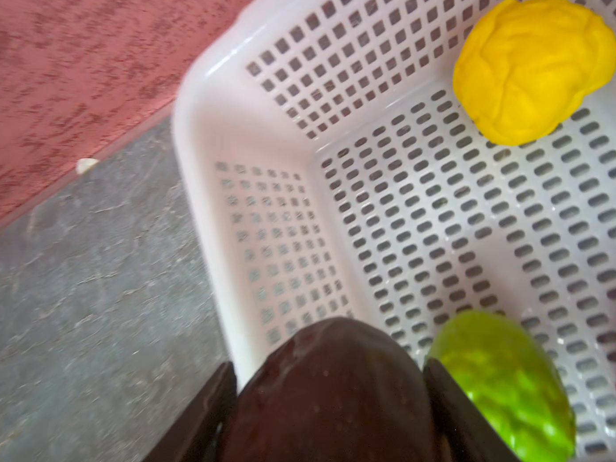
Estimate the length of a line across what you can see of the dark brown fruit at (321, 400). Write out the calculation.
Physical size ≈ 4.6 cm
Endpoints: (237, 400), (428, 400)
Apparent size = 428 − 237 = 191 px
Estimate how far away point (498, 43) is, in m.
0.15
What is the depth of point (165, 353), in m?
0.29
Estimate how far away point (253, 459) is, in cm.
6.1
